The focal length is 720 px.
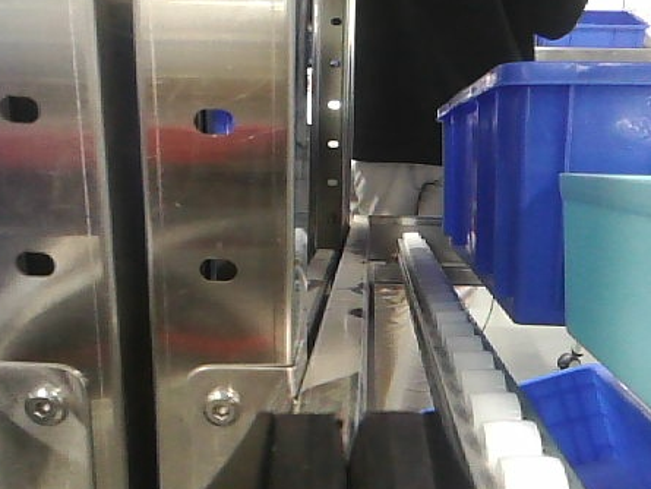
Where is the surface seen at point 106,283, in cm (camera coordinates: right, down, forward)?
(-7.3, 1.3, 24.3)

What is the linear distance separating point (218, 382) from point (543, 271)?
297 millimetres

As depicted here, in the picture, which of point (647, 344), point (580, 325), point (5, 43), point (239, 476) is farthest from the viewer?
point (580, 325)

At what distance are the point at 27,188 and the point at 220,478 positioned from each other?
0.560 ft

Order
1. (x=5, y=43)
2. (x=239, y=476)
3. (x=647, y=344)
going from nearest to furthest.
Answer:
(x=239, y=476) < (x=5, y=43) < (x=647, y=344)

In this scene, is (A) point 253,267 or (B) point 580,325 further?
(B) point 580,325

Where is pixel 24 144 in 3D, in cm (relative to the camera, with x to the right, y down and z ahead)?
(-9.6, -3.2, 23.2)

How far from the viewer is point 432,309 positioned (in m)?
0.505

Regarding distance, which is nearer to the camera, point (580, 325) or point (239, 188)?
point (239, 188)

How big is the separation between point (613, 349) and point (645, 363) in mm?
51

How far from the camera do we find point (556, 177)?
47.7cm

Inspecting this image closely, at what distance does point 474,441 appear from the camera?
0.303 metres

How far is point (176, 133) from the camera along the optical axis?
0.235 m

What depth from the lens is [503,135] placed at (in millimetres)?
512

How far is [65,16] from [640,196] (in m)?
0.253

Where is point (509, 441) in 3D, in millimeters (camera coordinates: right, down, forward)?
(76, 82, 298)

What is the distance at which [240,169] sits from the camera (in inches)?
9.33

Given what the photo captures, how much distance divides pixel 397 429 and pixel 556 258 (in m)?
0.407

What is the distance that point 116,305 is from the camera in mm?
245

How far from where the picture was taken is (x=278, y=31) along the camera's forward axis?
22.7 cm

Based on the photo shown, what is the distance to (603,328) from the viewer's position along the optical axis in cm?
40.7

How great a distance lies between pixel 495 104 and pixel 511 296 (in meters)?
0.138
